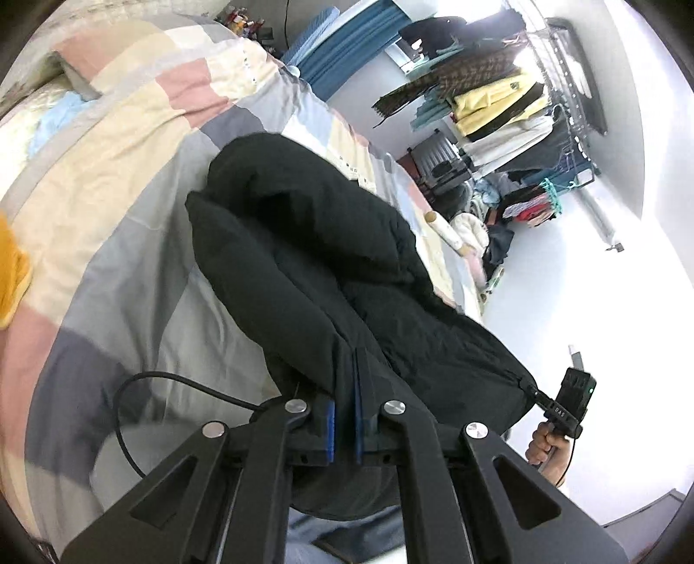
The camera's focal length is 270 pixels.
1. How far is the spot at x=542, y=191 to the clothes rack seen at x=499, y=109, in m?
Estimated: 1.018 metres.
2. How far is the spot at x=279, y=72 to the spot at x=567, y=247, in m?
Estimated: 2.454 metres.
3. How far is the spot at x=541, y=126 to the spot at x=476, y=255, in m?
Estimated: 1.231 metres.
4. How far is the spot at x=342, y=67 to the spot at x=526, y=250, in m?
Estimated: 2.289 metres.
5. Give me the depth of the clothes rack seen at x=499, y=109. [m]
Looks like 1.092 metres.
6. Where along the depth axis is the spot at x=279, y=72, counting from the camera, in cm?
The spot at x=279, y=72 sits about 74.6 centimetres away.
